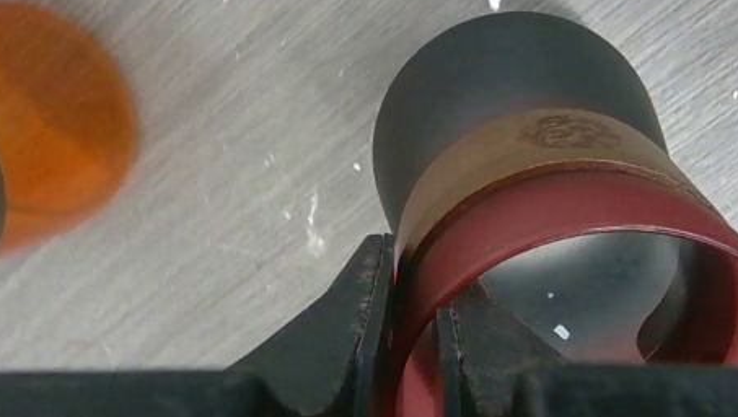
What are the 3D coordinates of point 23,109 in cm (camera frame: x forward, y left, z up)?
(27.3, 13.0, 3.8)

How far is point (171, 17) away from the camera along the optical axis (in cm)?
25.7

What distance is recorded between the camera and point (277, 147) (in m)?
0.272

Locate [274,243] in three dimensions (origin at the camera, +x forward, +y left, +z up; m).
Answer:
(0.287, 0.037, -0.014)

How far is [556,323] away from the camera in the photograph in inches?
5.95

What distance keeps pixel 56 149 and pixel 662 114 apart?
23.0 cm

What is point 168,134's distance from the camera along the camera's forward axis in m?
0.274

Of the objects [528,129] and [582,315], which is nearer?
[528,129]

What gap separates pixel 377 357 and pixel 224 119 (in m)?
0.194

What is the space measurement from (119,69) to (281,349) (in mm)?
208

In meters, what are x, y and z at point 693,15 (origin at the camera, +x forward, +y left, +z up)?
(0.241, -0.116, 0.069)

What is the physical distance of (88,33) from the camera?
0.262 m

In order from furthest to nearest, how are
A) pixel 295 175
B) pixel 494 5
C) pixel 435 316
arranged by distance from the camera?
pixel 295 175 > pixel 494 5 > pixel 435 316

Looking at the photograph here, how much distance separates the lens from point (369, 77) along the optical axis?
260 millimetres

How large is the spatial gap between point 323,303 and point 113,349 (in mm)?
234

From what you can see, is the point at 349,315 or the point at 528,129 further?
the point at 528,129

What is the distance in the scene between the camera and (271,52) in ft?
0.850

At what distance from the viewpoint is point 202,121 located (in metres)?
0.271

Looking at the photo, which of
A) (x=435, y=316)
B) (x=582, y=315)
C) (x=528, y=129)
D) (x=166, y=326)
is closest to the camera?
(x=435, y=316)

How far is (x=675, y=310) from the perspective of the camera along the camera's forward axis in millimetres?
145

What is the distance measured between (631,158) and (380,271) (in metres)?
0.047

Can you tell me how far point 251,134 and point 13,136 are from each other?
9.1cm

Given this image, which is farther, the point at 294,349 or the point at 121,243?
the point at 121,243
